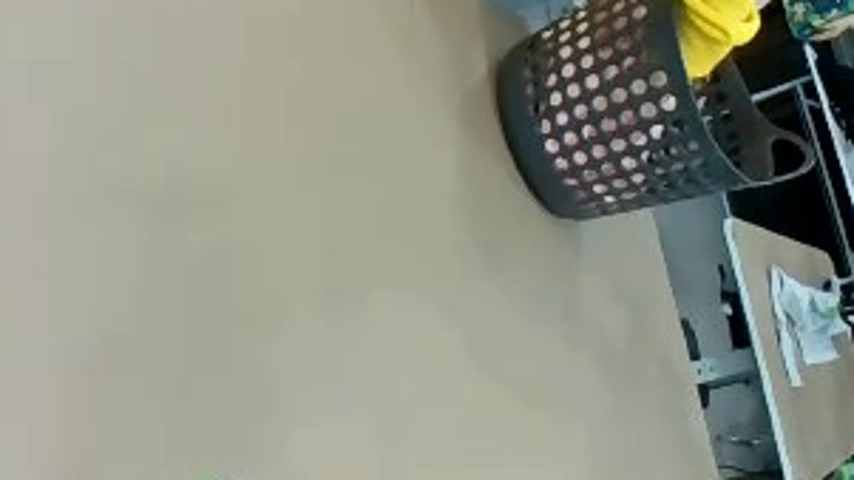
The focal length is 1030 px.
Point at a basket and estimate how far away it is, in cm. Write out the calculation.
Position in the image: (602, 117)
Endpoints: (577, 12), (688, 197)
Size in pixels = sqrt((688 - 577)**2 + (197 - 12)**2) = 216 px
True size ~ 20.7 cm
Distance = focal length * true size / size in pixels = 1030 * 20.7 / 216 = 98.7 cm
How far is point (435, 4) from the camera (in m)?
0.926
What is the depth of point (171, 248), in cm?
54.4
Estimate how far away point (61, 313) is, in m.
0.459
